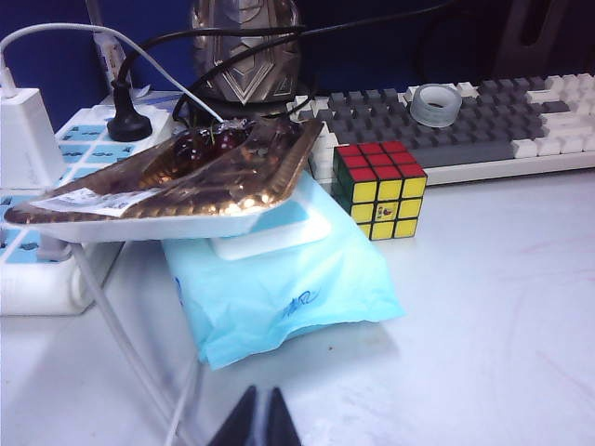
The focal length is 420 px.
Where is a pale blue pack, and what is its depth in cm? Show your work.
Location: (280, 297)
Endpoints: (181, 301), (368, 238)
Apparent span = sqrt((368 - 181)^2 + (301 - 238)^2) = 197 px
Physical span ≈ 11.8 cm
Distance from the camera = focal length * physical span / apparent span = 420 * 11.8 / 197 = 25.2 cm
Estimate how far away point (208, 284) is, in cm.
23.4
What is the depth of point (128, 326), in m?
0.268
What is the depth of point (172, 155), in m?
0.296
